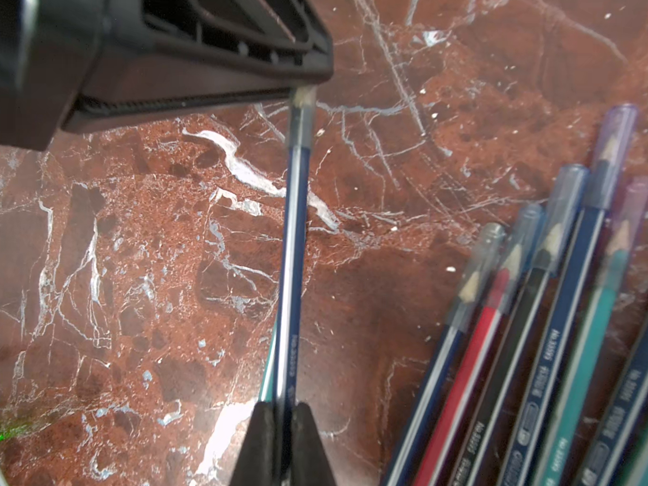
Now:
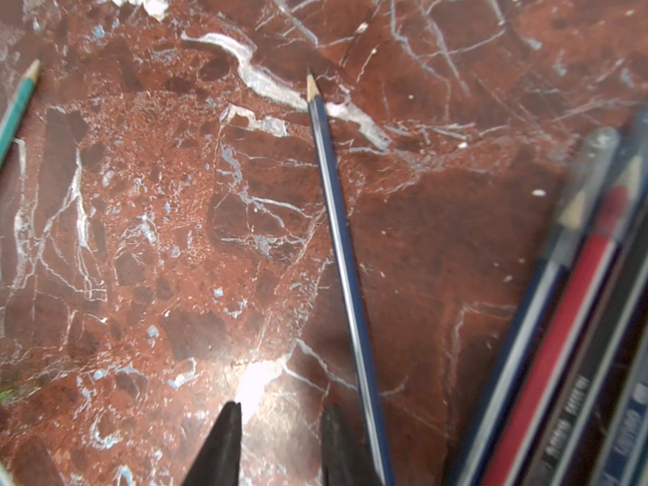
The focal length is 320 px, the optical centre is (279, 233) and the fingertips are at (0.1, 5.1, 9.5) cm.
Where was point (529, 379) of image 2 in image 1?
[439, 422]
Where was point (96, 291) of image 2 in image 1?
[103, 339]
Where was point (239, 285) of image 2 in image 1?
[219, 338]
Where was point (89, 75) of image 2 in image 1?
[108, 158]
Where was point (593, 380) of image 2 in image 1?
[488, 424]
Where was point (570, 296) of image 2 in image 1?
[468, 355]
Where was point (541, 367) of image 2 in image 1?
[447, 412]
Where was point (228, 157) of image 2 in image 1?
[214, 231]
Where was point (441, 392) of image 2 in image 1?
[375, 434]
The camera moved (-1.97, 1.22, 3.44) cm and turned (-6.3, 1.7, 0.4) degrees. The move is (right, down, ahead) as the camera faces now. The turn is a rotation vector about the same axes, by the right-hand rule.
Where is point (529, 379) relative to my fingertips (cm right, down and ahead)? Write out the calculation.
Match in image 1: (439, 422)
Lens distortion: small
Without the rotation = (439, 422) rotated by (6.3, -1.7, -0.4) degrees = (420, 374)
Disparity in x = 420 - 529 = -109 px
Pixels from centre = 420 - 279 = 141 px
Depth = (focal length × move right - pixels from centre × move ahead) / disparity = (320 × (-1.97) - 141 × 3.44) / (-109) = (-630.4 - 485.04) / (-109) = -1115.44 / (-109) = 10.2 cm
Right of the camera ≈ 8.0 cm
Down from the camera ≈ 4.4 cm
Offset = (right, down, depth) - fingertips = (8.0, 4.4, 10.2) - (0.1, 5.1, 9.5) = (7.9, -0.7, 0.7) cm
Would closing now pinch that exact spot? no
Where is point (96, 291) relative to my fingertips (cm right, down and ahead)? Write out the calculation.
Match in image 1: (103, 339)
Lens distortion: small, but non-square pixels can throw off triangulation
Estimated depth ≈ 16.4 cm
Right of the camera ≈ -9.4 cm
Down from the camera ≈ 2.7 cm
Offset = (right, down, depth) - fingertips = (-9.4, 2.7, 16.4) - (0.1, 5.1, 9.5) = (-9.5, -2.4, 6.9) cm
Would closing now pinch that exact spot? no
